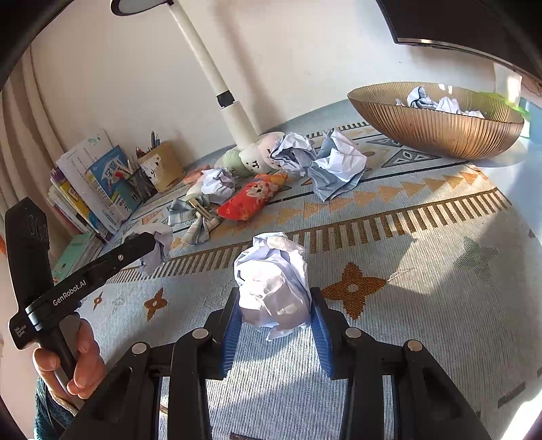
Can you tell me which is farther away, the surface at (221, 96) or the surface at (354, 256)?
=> the surface at (221, 96)
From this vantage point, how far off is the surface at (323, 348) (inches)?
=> 3.0 in
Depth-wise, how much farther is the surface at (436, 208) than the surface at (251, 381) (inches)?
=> 1.2 in
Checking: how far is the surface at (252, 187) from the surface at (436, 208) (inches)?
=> 7.7 in
